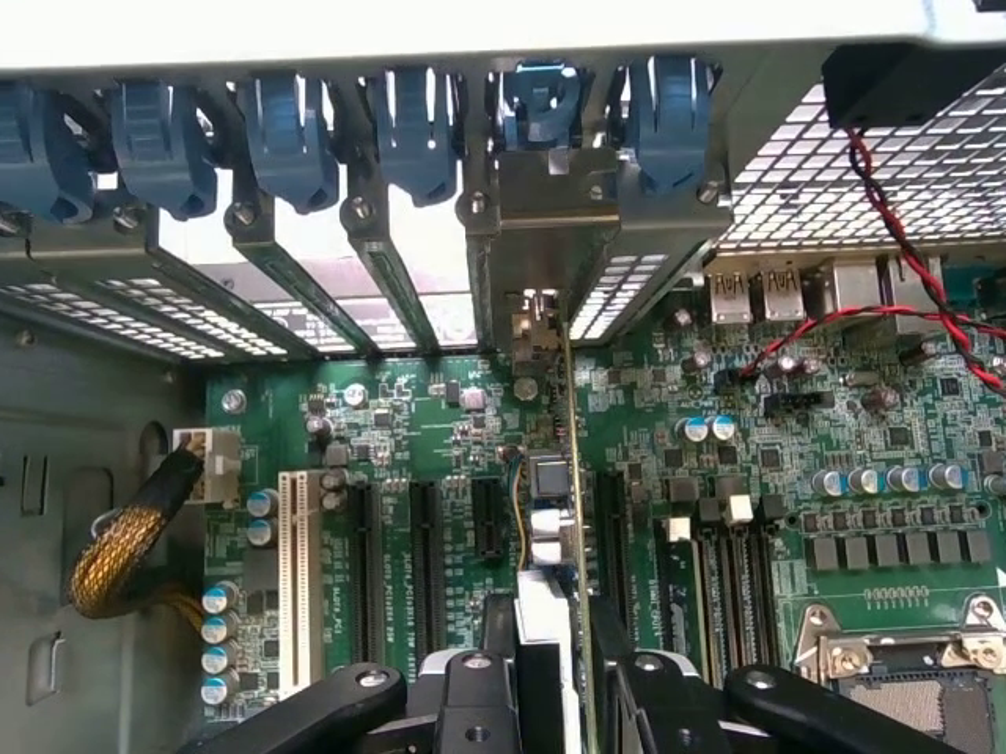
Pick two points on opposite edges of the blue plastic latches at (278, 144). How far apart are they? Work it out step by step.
Real size ≈ 1.2 cm
Edge pixels: (250, 150), (327, 135)
Size in the image = √((327 − 250)² + (150 − 135)²) = 78 px
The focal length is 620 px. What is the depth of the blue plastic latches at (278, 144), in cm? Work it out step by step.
Depth = focal length × real size / size in the image = 620 × 1.2 / 78 = 9.5 cm
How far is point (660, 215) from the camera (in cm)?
10.8
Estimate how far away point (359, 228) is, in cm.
10.8
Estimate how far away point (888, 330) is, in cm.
19.3
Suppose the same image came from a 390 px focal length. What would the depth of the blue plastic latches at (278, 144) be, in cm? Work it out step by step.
Depth = focal length × real size / size in the image = 390 × 1.2 / 78 = 6.0 cm
